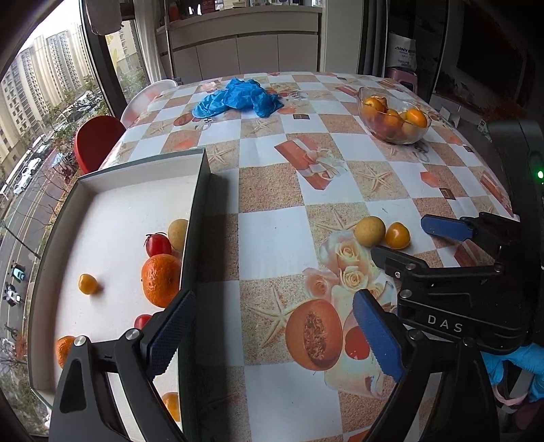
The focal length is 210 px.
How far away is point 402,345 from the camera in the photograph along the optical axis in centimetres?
6.1

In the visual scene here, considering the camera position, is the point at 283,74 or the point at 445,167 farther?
the point at 283,74

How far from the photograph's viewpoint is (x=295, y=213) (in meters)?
0.190

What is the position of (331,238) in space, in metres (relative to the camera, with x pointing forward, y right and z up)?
(0.175, 0.049, -0.005)

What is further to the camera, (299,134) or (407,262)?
(299,134)

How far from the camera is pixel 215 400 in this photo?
107 millimetres

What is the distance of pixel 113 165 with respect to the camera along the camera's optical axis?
10.03 inches

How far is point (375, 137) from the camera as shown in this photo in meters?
0.264

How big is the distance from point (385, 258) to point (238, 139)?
231 mm

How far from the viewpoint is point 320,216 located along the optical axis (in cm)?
18.7

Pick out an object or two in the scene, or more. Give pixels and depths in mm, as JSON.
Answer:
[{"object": "tray", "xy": [196, 218], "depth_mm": 164}]

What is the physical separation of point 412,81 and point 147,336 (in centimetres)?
198.3

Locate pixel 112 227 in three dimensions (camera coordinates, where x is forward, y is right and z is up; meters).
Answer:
(0.184, -0.181, 0.006)

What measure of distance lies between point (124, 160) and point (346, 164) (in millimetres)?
329

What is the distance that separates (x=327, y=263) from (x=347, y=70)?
1.580 m

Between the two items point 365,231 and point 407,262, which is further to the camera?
point 365,231

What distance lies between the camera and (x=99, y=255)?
0.164 metres

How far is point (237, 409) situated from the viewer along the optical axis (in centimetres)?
10.4
